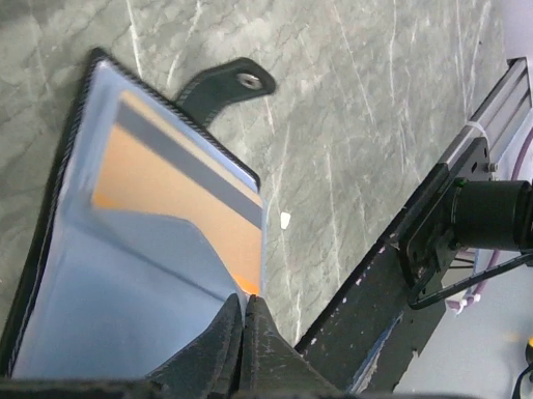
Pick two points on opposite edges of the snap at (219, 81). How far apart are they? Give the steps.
Real size ~ 2.0 cm
Opposite edges: (213, 67), (231, 104)
Apparent size = sqrt((231 - 213)**2 + (104 - 67)**2) = 41 px
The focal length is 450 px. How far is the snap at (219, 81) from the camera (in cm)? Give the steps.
Depth = focal length * real size / apparent size = 450 * 2.0 / 41 = 22.0 cm
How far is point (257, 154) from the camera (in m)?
0.245
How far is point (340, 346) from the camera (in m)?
0.319
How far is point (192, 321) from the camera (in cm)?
21.5
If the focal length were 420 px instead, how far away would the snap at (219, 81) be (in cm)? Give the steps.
Depth = focal length * real size / apparent size = 420 * 2.0 / 41 = 20.5 cm
